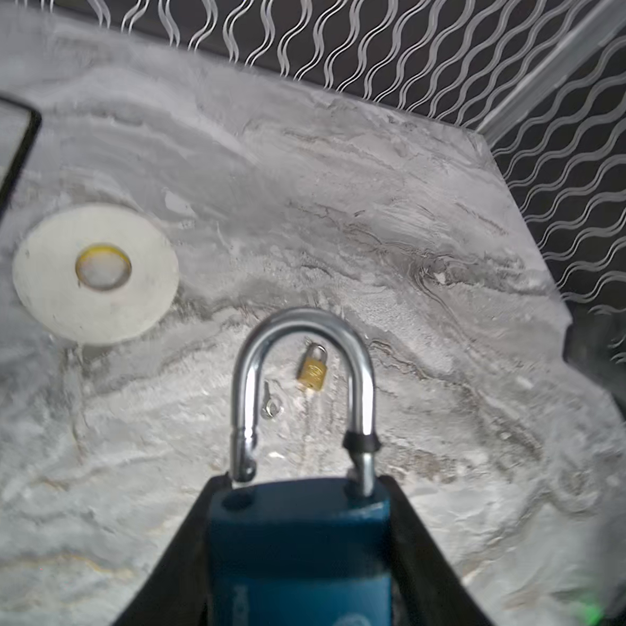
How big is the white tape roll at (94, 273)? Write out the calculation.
True span ≈ 11.6 cm
Opposite edges: (49, 329), (144, 218)
Span in the image = √((144 − 49)² + (329 − 218)²) = 146 px
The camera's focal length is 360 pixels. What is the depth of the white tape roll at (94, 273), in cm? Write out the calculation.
Depth = focal length × true span ÷ span in the image = 360 × 11.6 ÷ 146 = 28.6 cm
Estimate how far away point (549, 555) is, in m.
0.398
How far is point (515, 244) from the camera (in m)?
0.637
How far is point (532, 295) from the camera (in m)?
0.594
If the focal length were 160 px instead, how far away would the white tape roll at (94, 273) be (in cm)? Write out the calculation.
Depth = focal length × true span ÷ span in the image = 160 × 11.6 ÷ 146 = 12.7 cm
